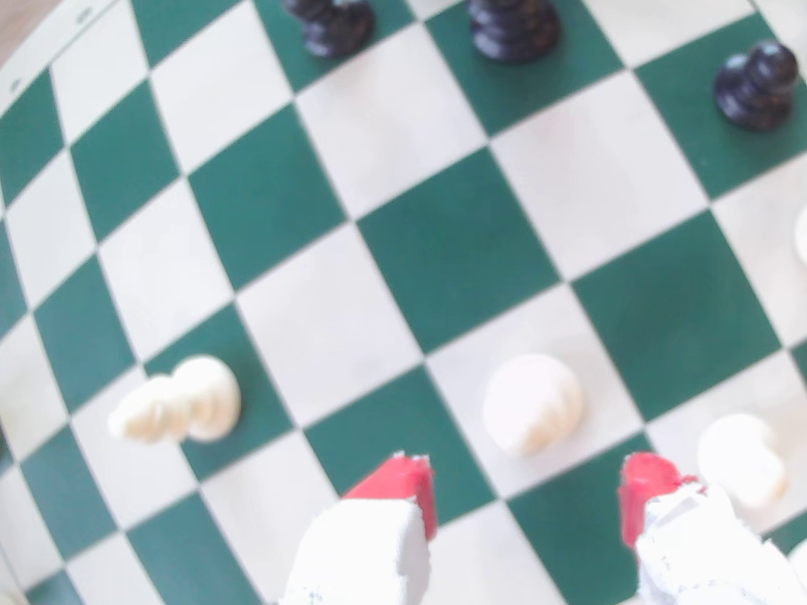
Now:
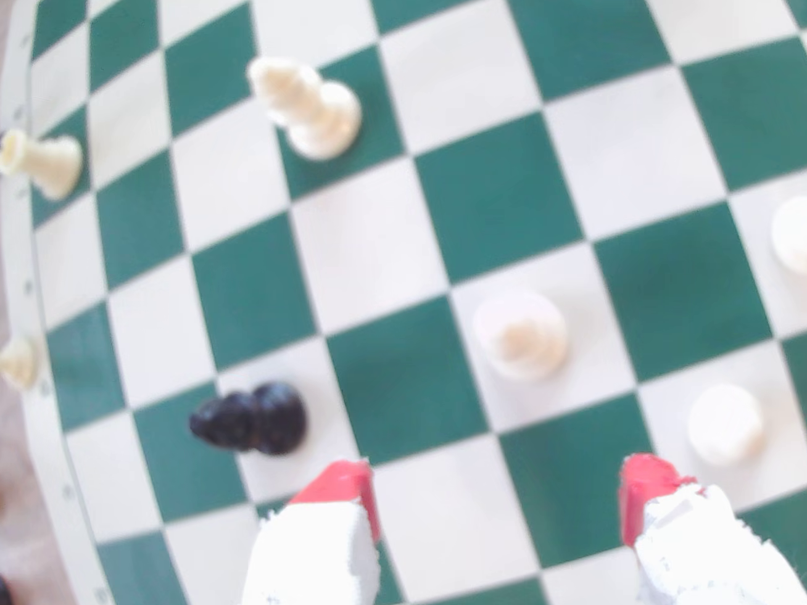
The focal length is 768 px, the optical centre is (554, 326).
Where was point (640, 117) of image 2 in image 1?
[534, 353]
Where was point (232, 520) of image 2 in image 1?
out of view
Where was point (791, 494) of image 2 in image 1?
out of view
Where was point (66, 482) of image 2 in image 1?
out of view
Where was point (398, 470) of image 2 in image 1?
out of view
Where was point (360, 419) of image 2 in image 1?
out of view
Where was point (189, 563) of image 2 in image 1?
out of view
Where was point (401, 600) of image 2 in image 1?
out of view
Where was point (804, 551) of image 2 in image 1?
out of view
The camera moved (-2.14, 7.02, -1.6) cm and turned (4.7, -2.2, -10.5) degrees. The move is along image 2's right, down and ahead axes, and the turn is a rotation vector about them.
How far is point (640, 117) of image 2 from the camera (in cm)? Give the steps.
Match in image 1: (534, 353)
Lens distortion: too large to triangulate
Depth by eye ≈ 18.0 cm
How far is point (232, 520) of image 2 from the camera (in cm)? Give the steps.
Match in image 1: out of view, so can't triangulate
Depth by eye ≈ 18.7 cm
